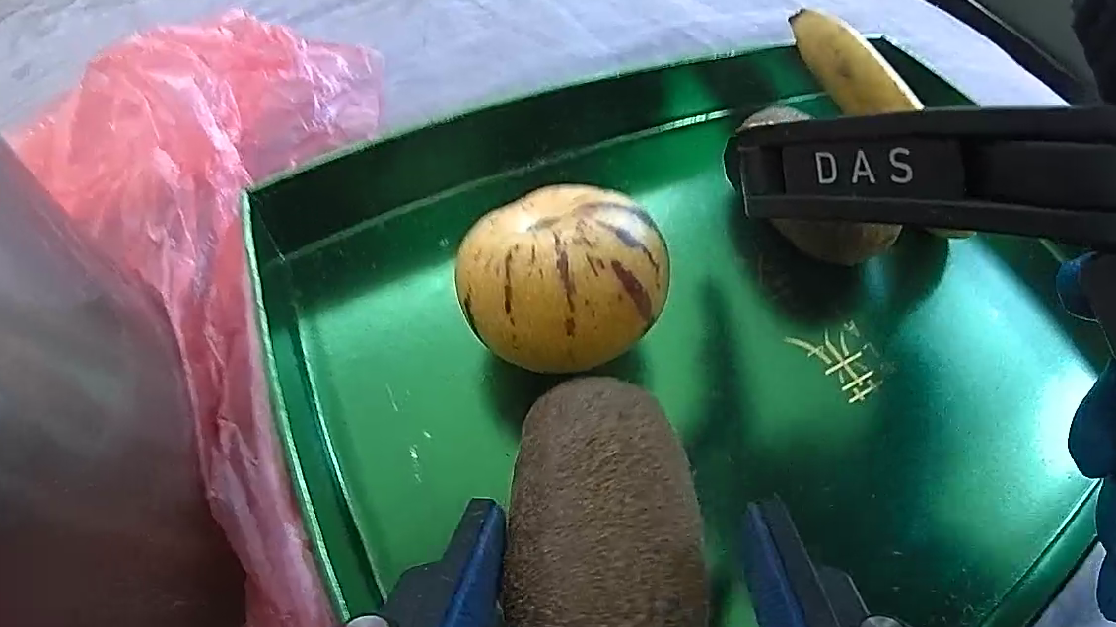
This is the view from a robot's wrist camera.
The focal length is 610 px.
Suppose the frame gets spun around a half turn. Would the banana then be to the left or right of the striped yellow melon?
left
A graduated filter darkens the photo progressively toward its top edge. Which of the banana or the striped yellow melon gets darkened more?
the banana
If one person said the banana is left of the striped yellow melon and another said the striped yellow melon is left of the banana, which claim would be right, the first claim or the second claim?
the second claim
Which half of the photo, left or right, would you crop off to keep the part of the green tray @ (x=301, y=326)?
right
